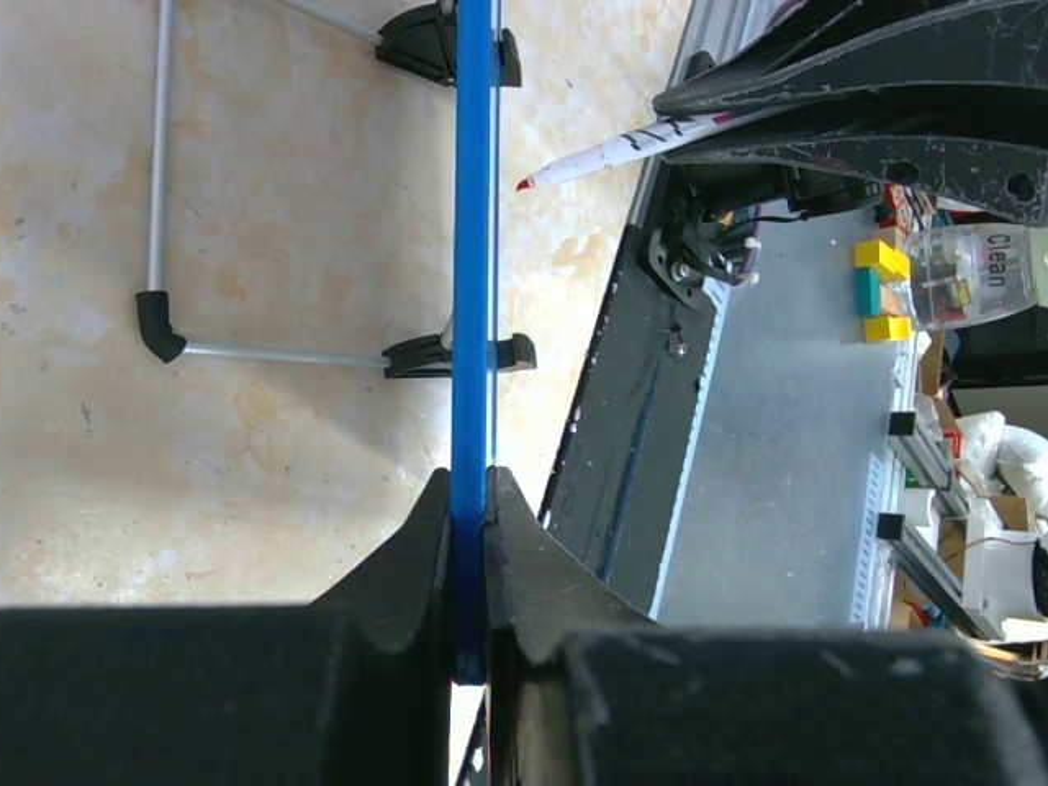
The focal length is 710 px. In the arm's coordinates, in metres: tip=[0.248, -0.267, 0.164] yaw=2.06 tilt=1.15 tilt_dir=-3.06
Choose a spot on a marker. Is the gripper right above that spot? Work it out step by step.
Marker: pixel (660, 138)
Where the gripper would land: (201, 481)
Gap right in the image ≈ 0.102 m
Gap up in the image ≈ 0.118 m
Image right, in the arm's axes = (cos(yaw), sin(yaw)) = (cos(2.06), sin(2.06)) = (-0.470, 0.883)
Image up, in the arm's axes = (-sin(yaw), cos(yaw)) = (-0.883, -0.470)
Move = gap right × image right + gap up × image up = 0.102 × (-0.470, 0.883) + 0.118 × (-0.883, -0.470) = (-0.152, 0.035) m
New position = tip + move = (0.248, -0.267) + (-0.152, 0.035) = (0.096, -0.232) m
Distance to move = √((-0.152)² + 0.035²) = 0.156 m
Lined up (within 0.02 m)? 0.156 ≥ 0.02, so no
